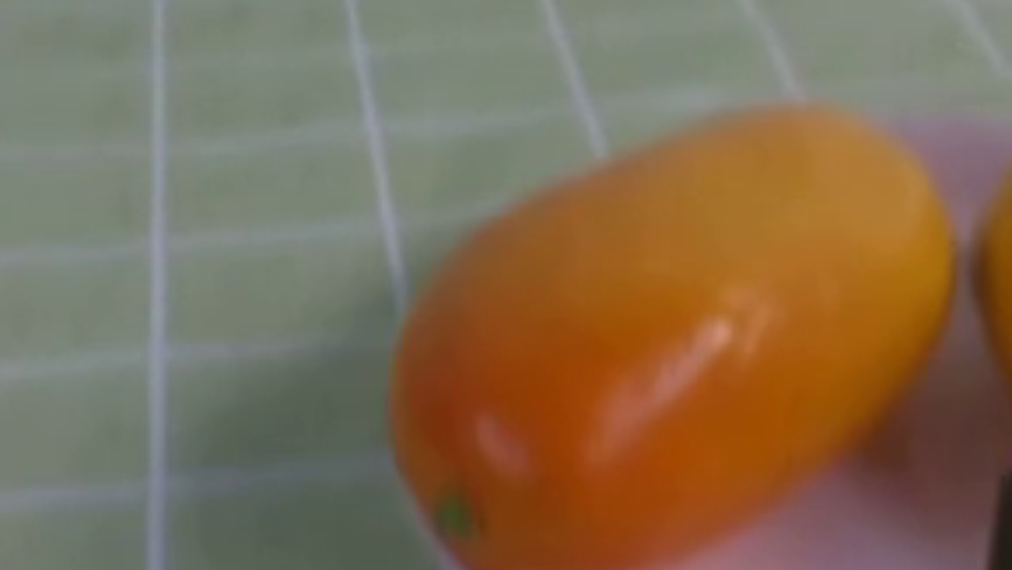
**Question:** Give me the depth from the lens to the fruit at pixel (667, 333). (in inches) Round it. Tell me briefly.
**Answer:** Roughly 12in.

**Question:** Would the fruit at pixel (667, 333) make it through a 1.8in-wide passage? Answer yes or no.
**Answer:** No.

